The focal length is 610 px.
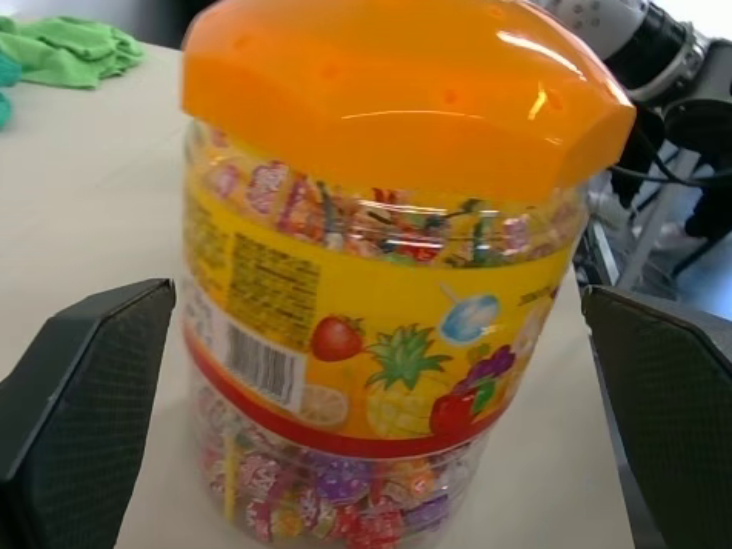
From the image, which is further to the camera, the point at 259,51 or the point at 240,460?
the point at 240,460

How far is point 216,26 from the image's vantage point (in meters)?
0.163

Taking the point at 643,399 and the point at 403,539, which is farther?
the point at 403,539

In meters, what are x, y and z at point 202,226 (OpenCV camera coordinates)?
(-0.049, -0.014, 0.180)

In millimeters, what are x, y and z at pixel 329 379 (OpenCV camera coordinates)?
(-11, 30, 177)

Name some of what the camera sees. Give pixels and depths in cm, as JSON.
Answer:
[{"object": "jar", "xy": [380, 291], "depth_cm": 16.0}]

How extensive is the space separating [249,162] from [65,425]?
0.108m

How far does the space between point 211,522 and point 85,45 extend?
0.657m

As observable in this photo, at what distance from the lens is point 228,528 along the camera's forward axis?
0.254 m

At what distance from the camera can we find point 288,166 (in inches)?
6.04

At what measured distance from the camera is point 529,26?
0.158m

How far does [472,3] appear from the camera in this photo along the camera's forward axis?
160 mm

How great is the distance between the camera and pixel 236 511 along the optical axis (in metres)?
0.245

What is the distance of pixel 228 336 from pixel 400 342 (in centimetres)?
5.5

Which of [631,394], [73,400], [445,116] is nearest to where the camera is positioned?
[73,400]

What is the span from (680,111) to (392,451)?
1.116 feet

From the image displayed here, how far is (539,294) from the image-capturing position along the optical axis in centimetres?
17.5

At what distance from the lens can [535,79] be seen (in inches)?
5.62
